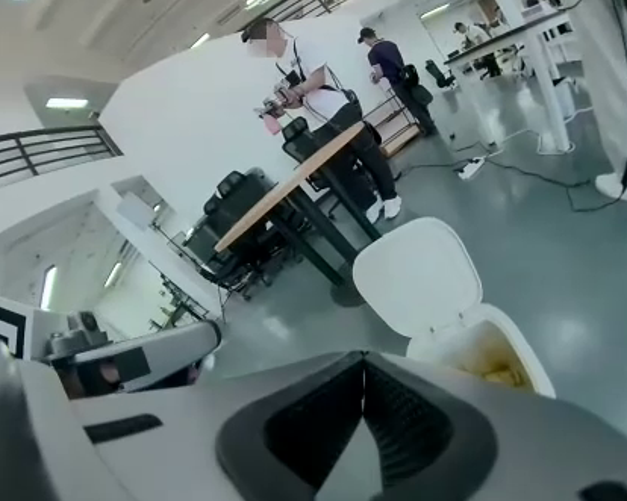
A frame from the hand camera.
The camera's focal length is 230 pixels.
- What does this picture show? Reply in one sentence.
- It shows a tilted gripper-camera view of a bright indoor workspace, with an open white bin in front and people, tables and chairs behind it.
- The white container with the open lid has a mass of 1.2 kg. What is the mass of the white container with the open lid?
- The white container has a mass of 1.2 kg.
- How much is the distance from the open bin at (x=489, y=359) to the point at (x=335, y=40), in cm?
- 360 centimetres
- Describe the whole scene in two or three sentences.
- The view is tilted and looks across a large indoor workspace with white walls and a smooth grey-green floor. A white container with its lid open stands just past the dark gripper jaws, and behind it are a table with a wooden top and several black office chairs. A few people are standing or working further back, and cables run across the floor on the right.
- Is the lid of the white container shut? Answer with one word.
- No
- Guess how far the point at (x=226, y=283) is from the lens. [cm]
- 316 centimetres
